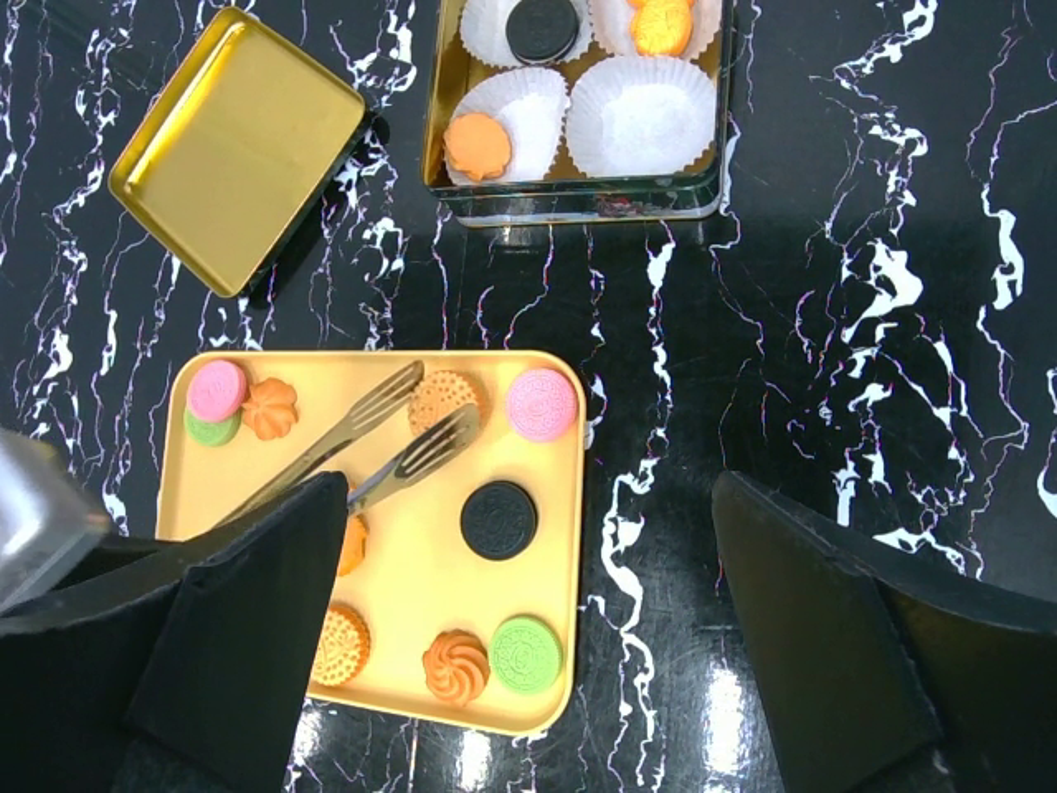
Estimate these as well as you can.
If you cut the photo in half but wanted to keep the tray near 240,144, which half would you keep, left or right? left
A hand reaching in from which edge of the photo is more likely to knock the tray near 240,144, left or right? left
